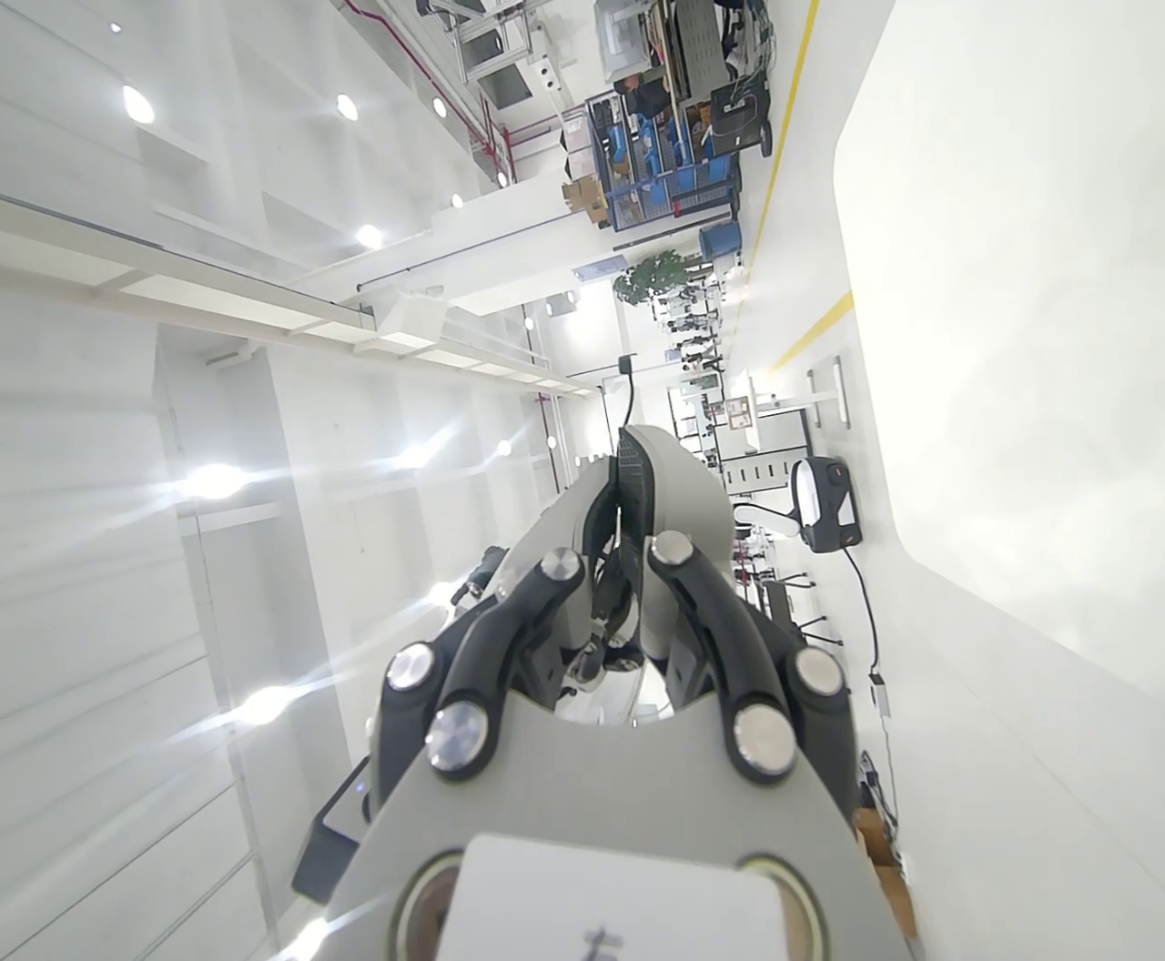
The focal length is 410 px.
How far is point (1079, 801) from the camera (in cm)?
124.1
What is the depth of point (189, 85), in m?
3.546
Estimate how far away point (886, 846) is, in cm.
325.8
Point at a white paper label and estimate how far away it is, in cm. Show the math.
Location: (523, 899)
Endpoints: (453, 897), (779, 897)
Apparent span = 779 - 453 = 326 px
Physical span ≈ 3.5 cm
Distance = focal length × physical span / apparent span = 410 × 3.5 / 326 = 4.4 cm
